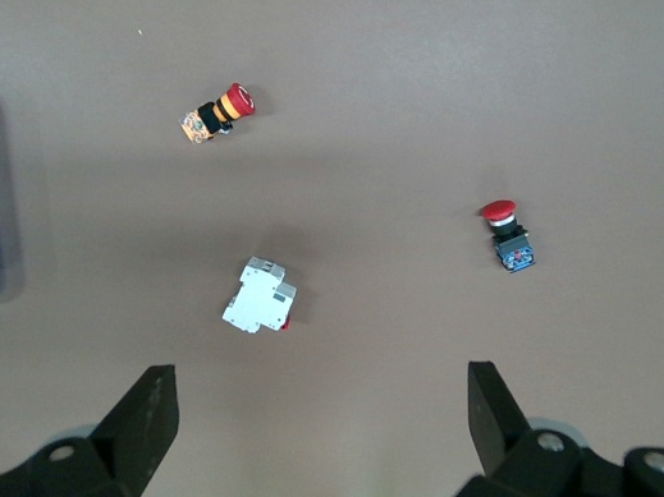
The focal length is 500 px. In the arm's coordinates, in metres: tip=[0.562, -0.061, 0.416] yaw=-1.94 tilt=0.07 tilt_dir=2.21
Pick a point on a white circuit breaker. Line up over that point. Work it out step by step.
White circuit breaker: pixel (265, 298)
Where the gripper would land: (354, 182)
Gap right in the image ≈ -0.103 m
Gap up in the image ≈ -0.129 m
Image right, in the arm's axes = (cos(yaw), sin(yaw)) = (cos(-1.94), sin(-1.94)) = (-0.361, -0.933)
Image up, in the arm's axes = (-sin(yaw), cos(yaw)) = (0.933, -0.361)
Move = gap right * image right + gap up * image up = -0.103 * (-0.361, -0.933) + (-0.129) * (0.933, -0.361) = (-0.083, 0.143) m
New position = tip + move = (0.562, -0.061) + (-0.083, 0.143) = (0.479, 0.082) m
Distance to move = sqrt((-0.083)^2 + 0.143^2) = 0.165 m
Lined up already (within 0.02 m)? 0.165 >= 0.02, so no
